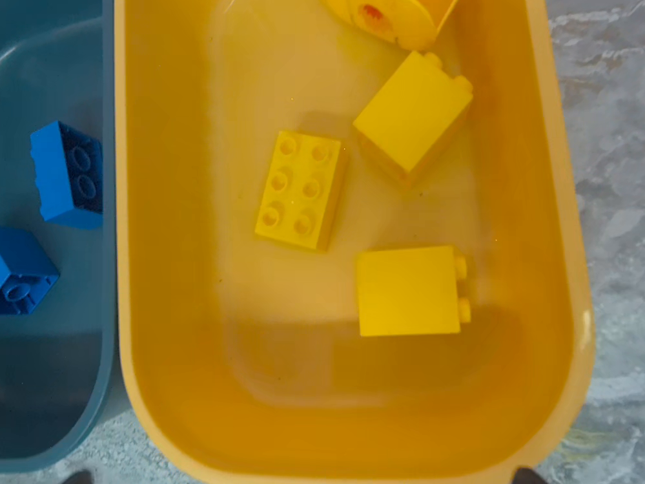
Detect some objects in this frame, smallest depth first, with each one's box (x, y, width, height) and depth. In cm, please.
1. yellow toy brick: [356, 246, 115, 91]; 17.2 cm
2. yellow toy brick: [353, 52, 120, 132]; 18.0 cm
3. yellow toy brick: [255, 131, 92, 120]; 19.8 cm
4. blue toy brick: [30, 121, 74, 108]; 23.5 cm

